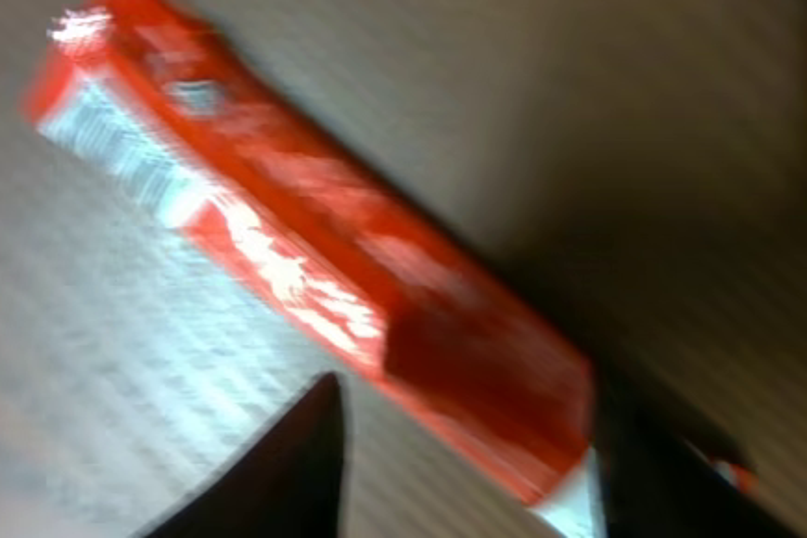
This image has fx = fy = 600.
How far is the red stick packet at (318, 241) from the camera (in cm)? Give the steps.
Real size ≈ 3.1 cm
Edges: (271, 304), (371, 173)
Size in the image = √((371 − 271)² + (304 − 173)²) = 165 px
Distance = focal length × real size / size in the image = 600 × 3.1 / 165 = 11.3 cm
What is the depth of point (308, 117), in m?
0.11
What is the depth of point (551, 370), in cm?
11.1
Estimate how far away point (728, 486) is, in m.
0.06
